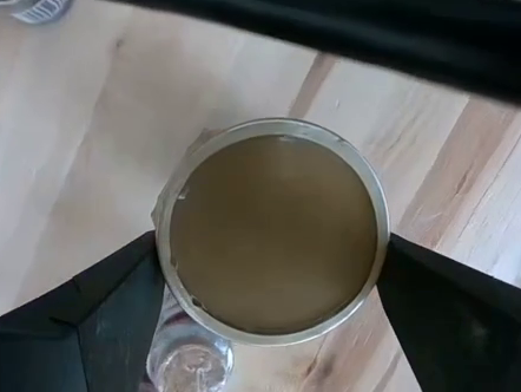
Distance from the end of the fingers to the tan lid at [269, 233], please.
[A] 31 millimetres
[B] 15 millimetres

B

